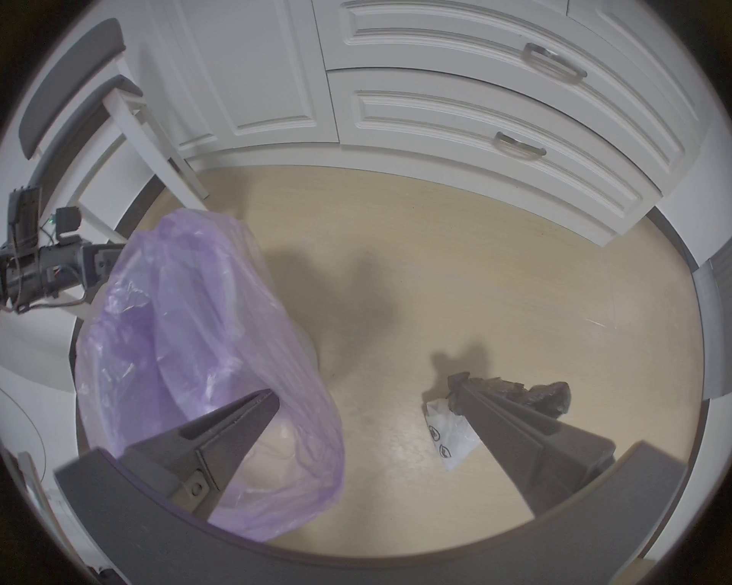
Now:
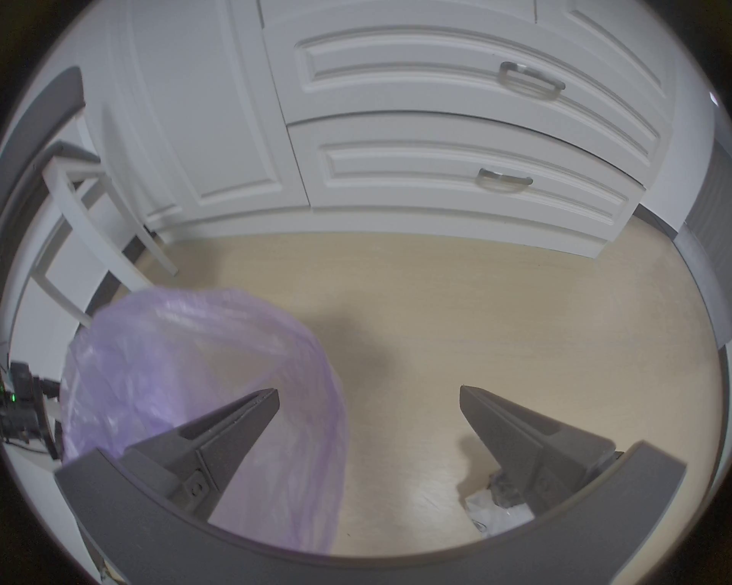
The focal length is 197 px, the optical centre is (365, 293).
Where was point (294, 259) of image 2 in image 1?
[319, 190]
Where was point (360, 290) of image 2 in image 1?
[373, 221]
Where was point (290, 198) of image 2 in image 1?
[322, 135]
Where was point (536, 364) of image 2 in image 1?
[514, 314]
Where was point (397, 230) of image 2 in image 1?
[416, 177]
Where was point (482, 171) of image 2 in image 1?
[499, 135]
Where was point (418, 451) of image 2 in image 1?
[397, 356]
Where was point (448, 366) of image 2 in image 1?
[435, 294]
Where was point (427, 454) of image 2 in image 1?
[404, 361]
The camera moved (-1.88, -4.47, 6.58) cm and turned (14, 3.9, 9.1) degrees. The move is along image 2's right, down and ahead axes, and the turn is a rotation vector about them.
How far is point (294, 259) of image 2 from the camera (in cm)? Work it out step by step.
In image 1: (319, 190)
Lens distortion: too large to triangulate
Estimated depth ≈ 44.9 cm
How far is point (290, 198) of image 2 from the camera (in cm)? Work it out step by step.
In image 1: (322, 135)
Lens distortion: too large to triangulate
Estimated depth ≈ 41.0 cm
